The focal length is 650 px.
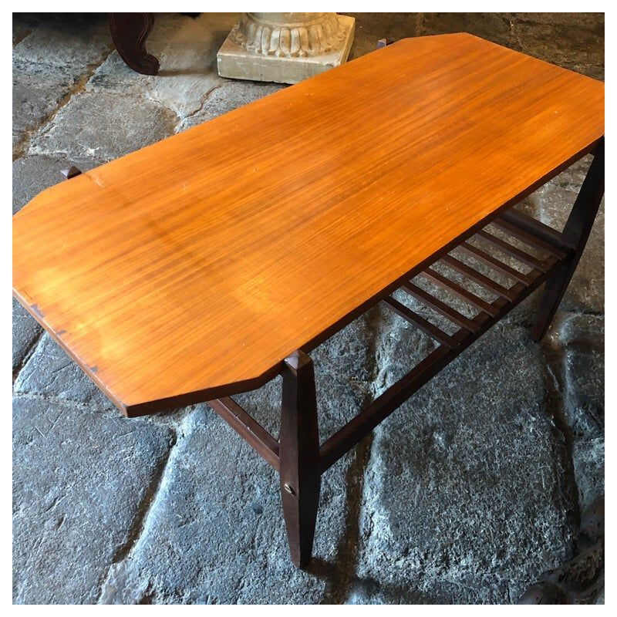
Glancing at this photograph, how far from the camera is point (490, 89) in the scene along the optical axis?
2066mm

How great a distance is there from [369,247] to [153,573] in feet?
3.63

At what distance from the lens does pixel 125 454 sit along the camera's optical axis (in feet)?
6.91

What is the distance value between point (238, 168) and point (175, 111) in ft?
6.99

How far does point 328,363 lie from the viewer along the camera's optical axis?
7.82ft

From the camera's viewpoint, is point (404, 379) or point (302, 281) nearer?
point (302, 281)

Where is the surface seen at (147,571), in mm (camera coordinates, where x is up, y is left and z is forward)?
(-744, 454, 1838)

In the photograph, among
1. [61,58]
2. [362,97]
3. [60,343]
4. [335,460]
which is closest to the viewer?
[60,343]

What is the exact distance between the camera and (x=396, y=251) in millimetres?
1503

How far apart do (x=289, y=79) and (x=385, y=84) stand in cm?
198

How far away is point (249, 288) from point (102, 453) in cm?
101

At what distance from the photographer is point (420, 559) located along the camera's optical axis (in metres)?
1.88

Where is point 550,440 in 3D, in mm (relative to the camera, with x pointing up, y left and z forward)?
(-439, -803, 2162)

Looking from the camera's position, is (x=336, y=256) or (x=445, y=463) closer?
(x=336, y=256)

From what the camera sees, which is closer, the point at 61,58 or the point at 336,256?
the point at 336,256

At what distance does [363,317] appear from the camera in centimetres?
257

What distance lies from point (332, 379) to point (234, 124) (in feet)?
3.12

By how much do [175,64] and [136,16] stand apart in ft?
1.27

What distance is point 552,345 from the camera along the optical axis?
248cm

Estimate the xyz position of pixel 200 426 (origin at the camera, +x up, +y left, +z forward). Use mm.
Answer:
(-398, 361, 2186)

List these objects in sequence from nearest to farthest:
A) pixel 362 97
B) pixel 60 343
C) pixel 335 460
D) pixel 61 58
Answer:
pixel 60 343 < pixel 335 460 < pixel 362 97 < pixel 61 58

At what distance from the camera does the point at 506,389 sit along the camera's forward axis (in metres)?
2.32

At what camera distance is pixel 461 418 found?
2.22 m
